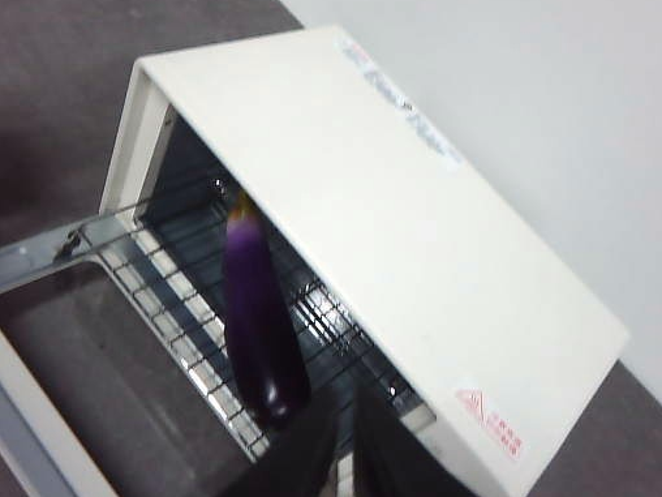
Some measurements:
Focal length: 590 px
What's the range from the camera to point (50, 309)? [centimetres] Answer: 47.8
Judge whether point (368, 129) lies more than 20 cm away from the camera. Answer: Yes.
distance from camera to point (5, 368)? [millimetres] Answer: 424
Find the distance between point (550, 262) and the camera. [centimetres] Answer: 45.7
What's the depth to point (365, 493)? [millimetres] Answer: 100
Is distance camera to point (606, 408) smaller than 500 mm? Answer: No.
